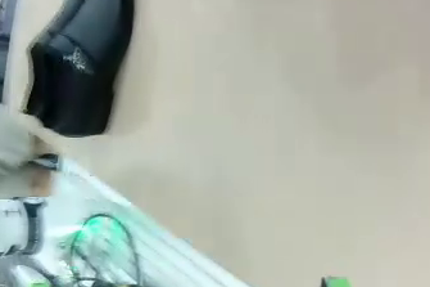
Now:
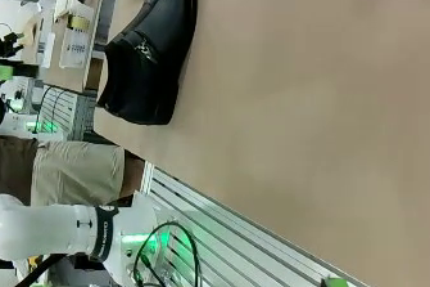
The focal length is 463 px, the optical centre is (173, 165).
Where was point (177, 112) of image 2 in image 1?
[112, 121]
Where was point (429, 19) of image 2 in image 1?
[427, 115]
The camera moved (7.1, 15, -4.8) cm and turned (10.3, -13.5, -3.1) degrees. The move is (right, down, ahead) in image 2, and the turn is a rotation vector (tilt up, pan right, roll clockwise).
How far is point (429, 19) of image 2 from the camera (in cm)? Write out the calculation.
Same point in image 1: (427, 115)
Lens distortion: too large to triangulate
Depth by eye ≈ 33.2 cm
